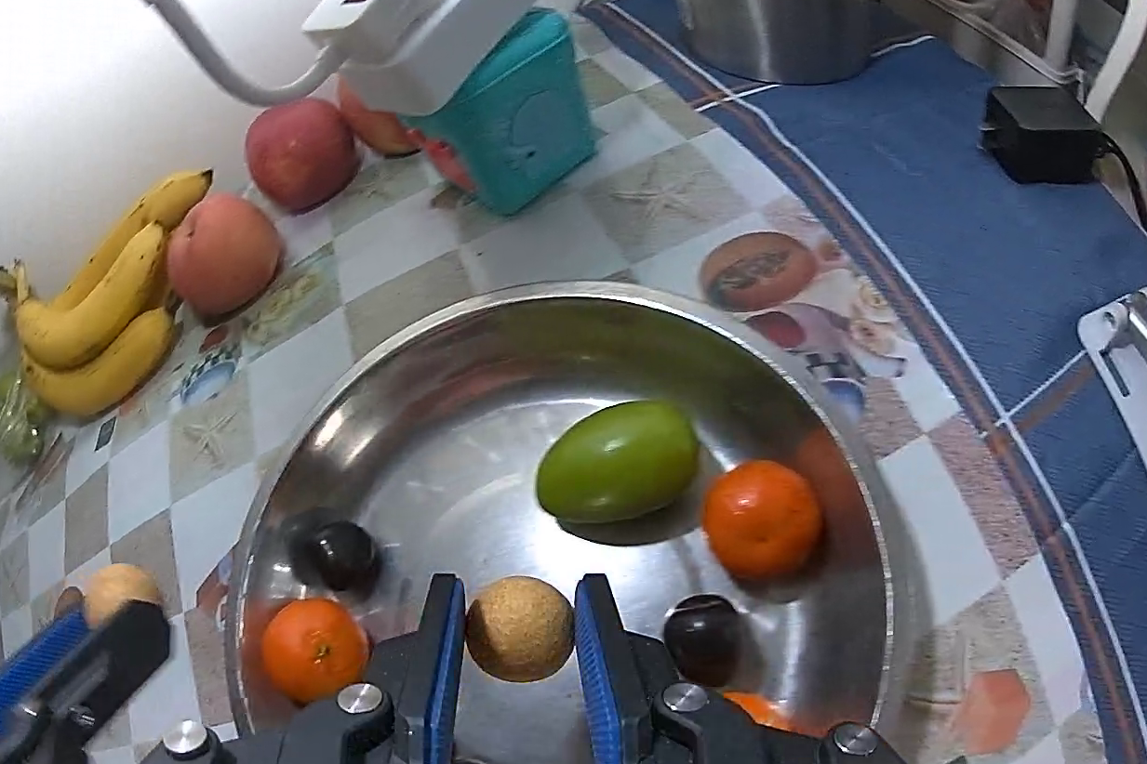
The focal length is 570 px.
Operator: In this photo, which edge of the orange located at (x=316, y=647) faces toward the green fruit located at (x=626, y=462): right or left?
Robot: Right.
Operator: Which vertical line of a 3x3 composition grid lies closer to the orange located at (x=316, y=647): right or left?
Robot: Left.
Operator: After turning the picture upside down, would the green fruit located at (x=626, y=462) end up nearer the bottom edge than the orange located at (x=316, y=647)?
Robot: Yes.
